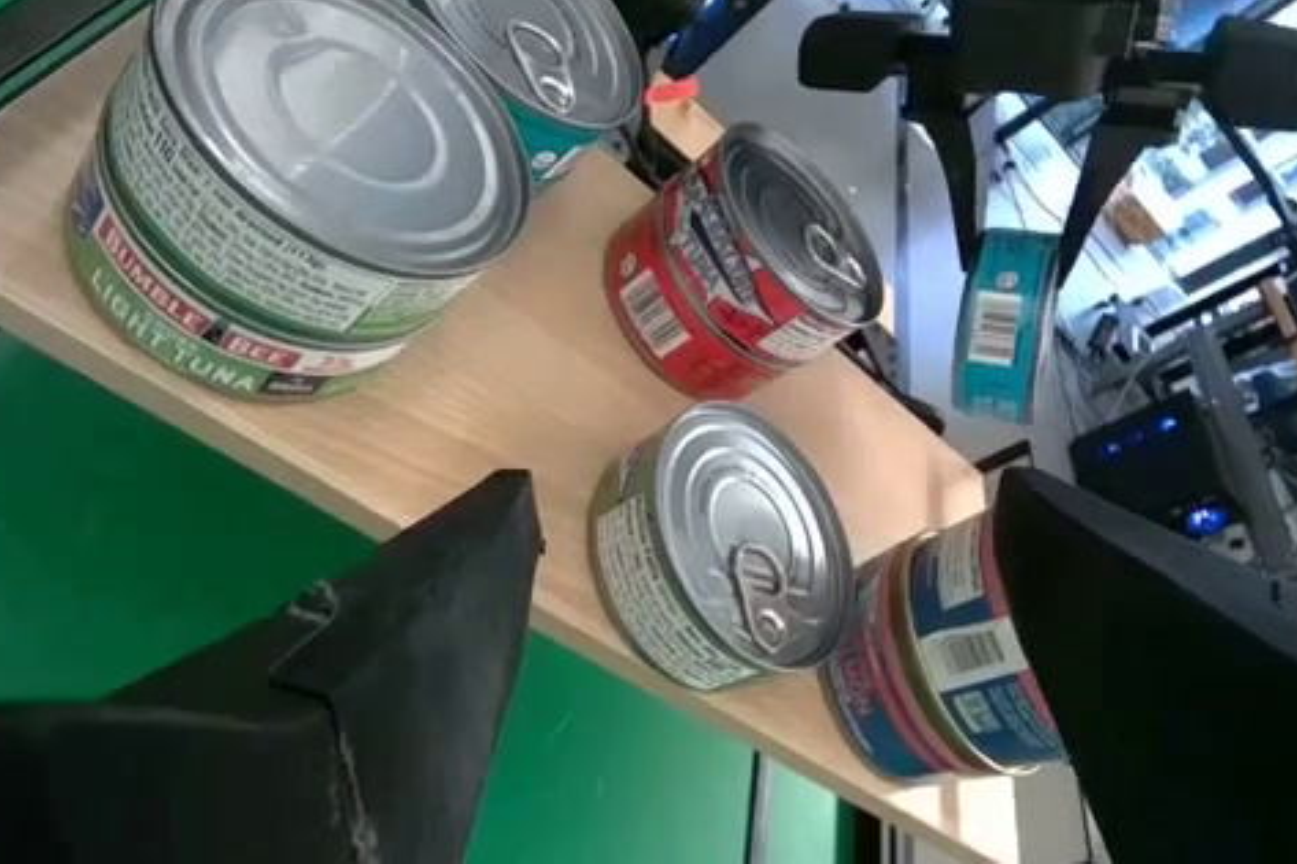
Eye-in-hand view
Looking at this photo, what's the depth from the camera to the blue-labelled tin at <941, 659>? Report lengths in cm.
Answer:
It's about 27.6 cm away.
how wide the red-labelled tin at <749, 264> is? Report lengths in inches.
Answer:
Maybe 3.0 in.
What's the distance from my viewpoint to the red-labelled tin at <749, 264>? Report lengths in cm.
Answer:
Estimated at 29.1 cm.
